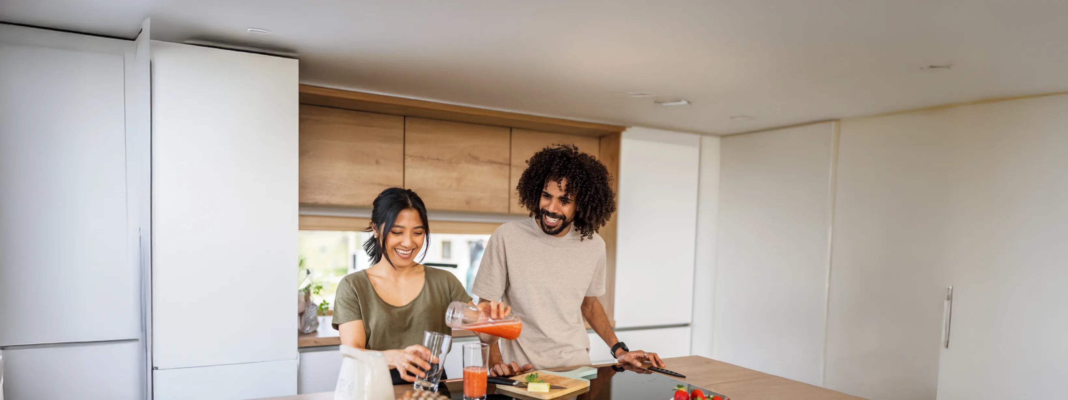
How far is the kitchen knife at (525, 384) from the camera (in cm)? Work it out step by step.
Edge pixels: (487, 378), (565, 388)
True size across the line of sight ≈ 21.7 cm
Size in pixels = √((565 - 487)² + (388 - 378)²) = 79 px
Focal length ≈ 620 px
Distance from the camera = focal length · true size / size in pixels = 620 · 21.7 / 79 = 170.3 cm
